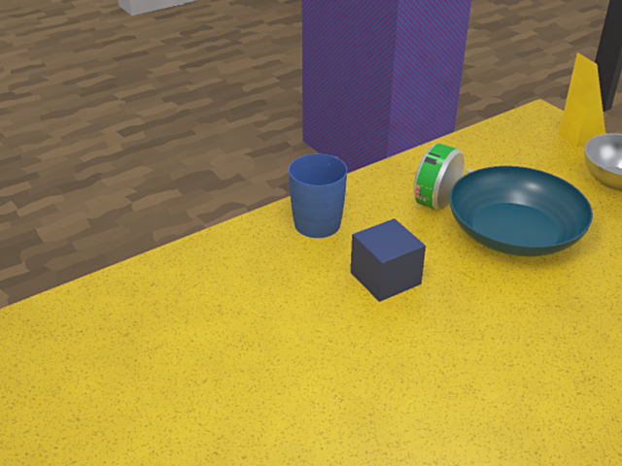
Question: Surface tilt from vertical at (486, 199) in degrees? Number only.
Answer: 57

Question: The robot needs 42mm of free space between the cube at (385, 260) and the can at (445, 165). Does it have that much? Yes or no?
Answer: Yes.

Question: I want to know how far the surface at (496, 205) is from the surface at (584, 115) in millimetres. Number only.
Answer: 225

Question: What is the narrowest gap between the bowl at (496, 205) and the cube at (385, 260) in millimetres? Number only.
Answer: 78

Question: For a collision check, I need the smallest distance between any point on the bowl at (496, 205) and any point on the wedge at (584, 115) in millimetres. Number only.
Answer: 160

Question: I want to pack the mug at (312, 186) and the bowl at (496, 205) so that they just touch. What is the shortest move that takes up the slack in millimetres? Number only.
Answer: 131

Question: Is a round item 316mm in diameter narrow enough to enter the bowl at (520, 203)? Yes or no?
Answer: No.

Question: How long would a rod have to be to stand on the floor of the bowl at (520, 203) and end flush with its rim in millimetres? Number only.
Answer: 38

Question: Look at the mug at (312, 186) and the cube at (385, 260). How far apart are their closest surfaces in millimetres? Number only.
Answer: 68

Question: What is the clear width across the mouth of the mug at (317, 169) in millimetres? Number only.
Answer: 70

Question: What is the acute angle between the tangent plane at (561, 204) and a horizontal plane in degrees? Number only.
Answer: 43

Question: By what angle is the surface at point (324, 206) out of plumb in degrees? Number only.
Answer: 3

